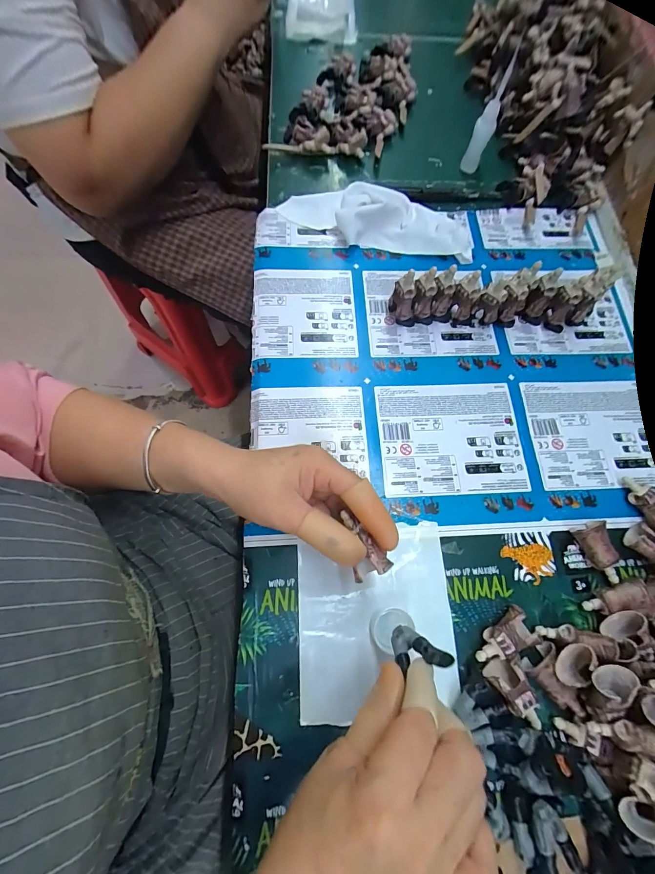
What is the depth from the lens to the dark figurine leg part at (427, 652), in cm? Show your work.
Edges: (394, 658), (454, 658)
Actual span across the view ≈ 3.9 cm
Apparent span = 454 − 394 = 60 px
Focal length ≈ 350 px
Distance = focal length × actual span ÷ apparent span = 350 × 3.9 ÷ 60 = 22.8 cm
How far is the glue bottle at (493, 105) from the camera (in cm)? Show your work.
Edges: (521, 42), (461, 170)
Actual span across the view ≈ 16.1 cm
Apparent span = √((521 − 461)² + (170 − 42)²) = 141 px
Distance = focal length × actual span ÷ apparent span = 350 × 16.1 ÷ 141 = 40.0 cm
